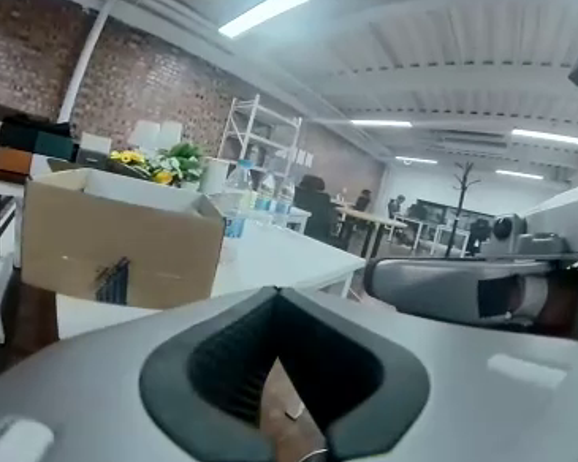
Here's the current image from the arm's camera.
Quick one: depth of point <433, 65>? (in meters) 2.469
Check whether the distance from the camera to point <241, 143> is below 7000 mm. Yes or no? yes
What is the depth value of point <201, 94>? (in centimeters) 266.1
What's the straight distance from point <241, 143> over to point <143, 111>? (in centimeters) 139.0
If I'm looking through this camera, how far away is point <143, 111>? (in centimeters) 224.3
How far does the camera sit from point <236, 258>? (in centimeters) 51.0
